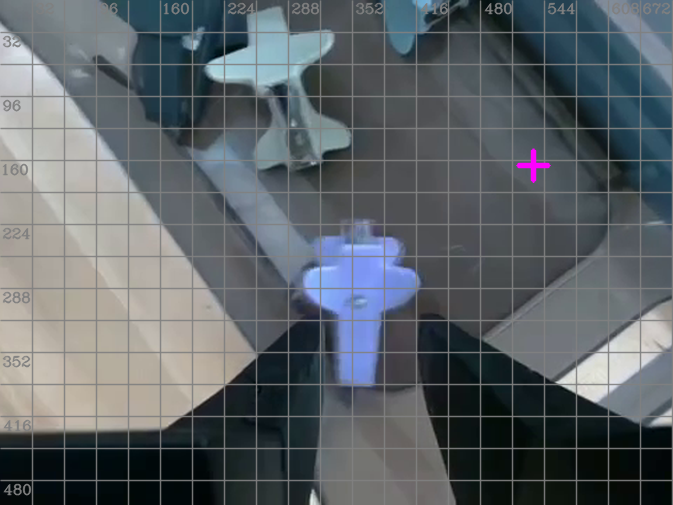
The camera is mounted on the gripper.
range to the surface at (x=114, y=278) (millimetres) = 177
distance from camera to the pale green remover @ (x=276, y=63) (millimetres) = 132
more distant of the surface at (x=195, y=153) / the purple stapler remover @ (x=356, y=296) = surface at (x=195, y=153)
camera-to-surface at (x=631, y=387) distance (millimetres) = 166
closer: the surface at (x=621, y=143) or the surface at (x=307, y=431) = surface at (x=307, y=431)
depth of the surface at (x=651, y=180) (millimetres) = 159
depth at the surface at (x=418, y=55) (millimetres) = 176
